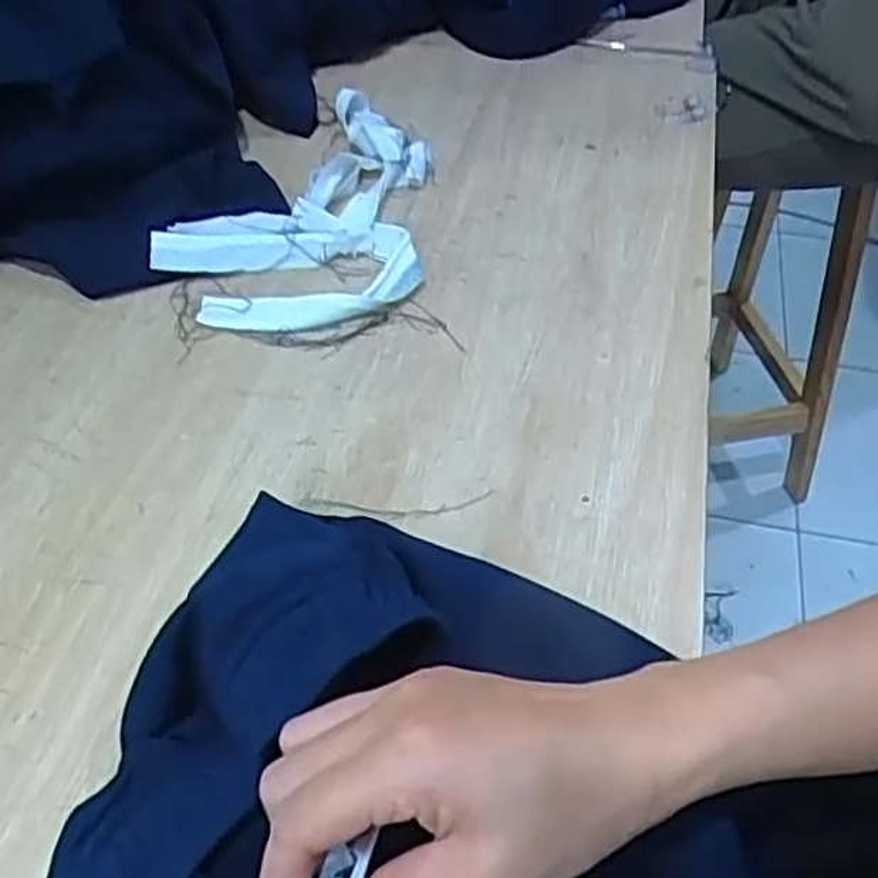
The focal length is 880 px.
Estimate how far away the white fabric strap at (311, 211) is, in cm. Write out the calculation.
Opposite edges: (196, 321), (427, 146)
Real size: about 19.0 cm
Size in pixels = sqrt((427 - 196)^2 + (321 - 146)^2) = 290 px
Depth = focal length * real size / size in pixels = 880 * 19.0 / 290 = 57.7 cm
